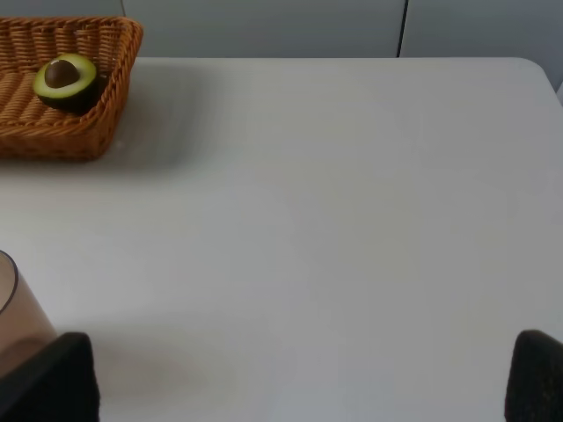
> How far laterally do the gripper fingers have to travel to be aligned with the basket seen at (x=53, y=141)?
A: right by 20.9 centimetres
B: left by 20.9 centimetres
B: left by 20.9 centimetres
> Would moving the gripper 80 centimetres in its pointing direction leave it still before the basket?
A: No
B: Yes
A: No
